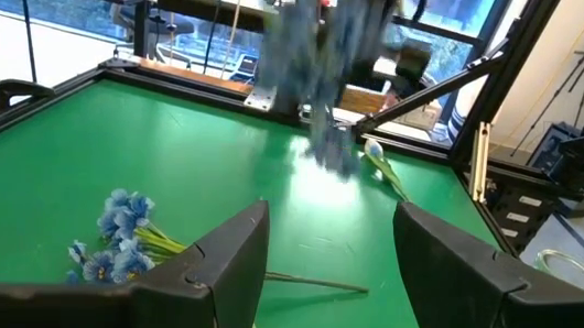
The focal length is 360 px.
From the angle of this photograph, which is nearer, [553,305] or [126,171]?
[553,305]

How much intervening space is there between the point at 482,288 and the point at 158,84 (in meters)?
0.710

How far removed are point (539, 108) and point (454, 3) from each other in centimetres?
120.2

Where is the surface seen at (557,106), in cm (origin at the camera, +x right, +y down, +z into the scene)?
(233.3, -51.1, 309.5)

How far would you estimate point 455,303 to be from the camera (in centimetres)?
6.7

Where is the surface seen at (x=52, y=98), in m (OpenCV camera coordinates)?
(-0.377, -0.103, 0.554)

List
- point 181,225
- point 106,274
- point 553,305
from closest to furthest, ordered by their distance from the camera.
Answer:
point 553,305 → point 106,274 → point 181,225

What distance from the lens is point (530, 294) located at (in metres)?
0.056

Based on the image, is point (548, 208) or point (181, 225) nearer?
point (181, 225)

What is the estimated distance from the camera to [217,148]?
1.854ft

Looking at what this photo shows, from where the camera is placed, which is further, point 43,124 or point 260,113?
point 260,113

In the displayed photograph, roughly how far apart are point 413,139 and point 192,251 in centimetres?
73.4

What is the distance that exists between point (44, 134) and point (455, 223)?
607 mm

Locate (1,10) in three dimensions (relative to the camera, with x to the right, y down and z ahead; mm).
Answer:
(-2552, -1351, 3075)

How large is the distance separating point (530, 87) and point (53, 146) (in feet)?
11.774

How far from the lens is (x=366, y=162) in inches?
25.36

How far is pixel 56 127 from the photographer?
0.507 meters

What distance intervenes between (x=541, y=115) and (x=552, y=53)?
55.2 centimetres

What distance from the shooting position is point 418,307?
0.083 meters

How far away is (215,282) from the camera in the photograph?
0.199 ft

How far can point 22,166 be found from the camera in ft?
1.381

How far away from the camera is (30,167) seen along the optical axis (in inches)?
16.70

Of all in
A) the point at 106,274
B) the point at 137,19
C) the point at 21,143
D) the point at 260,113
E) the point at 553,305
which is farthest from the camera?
the point at 137,19
